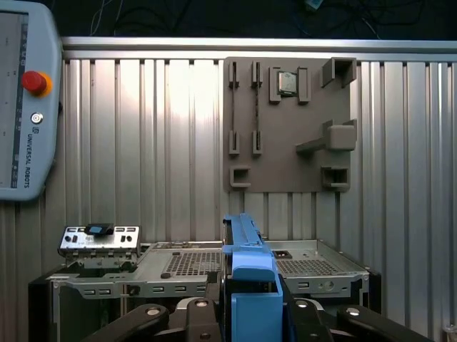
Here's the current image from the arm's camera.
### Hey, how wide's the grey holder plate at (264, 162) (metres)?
0.203 metres

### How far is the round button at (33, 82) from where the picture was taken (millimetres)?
397 millimetres.

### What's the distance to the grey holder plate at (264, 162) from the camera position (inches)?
Roughly 18.0 inches.

